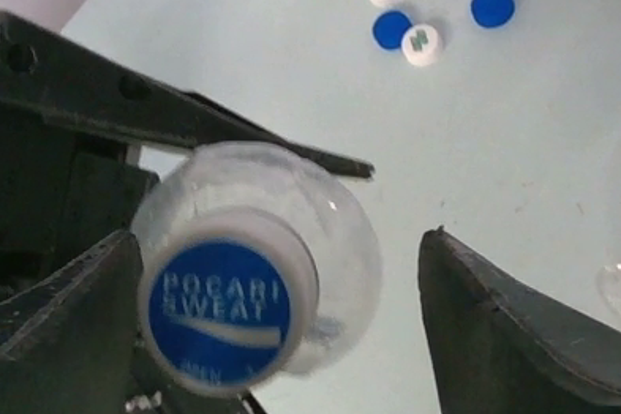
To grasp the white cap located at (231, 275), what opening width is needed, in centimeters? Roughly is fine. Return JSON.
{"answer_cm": 3}
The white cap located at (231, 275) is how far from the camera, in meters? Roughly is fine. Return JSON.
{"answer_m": 0.11}
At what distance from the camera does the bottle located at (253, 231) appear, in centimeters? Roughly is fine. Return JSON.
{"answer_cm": 12}
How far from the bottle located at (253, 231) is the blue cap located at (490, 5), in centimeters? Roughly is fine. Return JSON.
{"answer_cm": 43}
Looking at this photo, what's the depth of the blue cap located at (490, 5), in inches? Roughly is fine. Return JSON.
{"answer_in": 20}
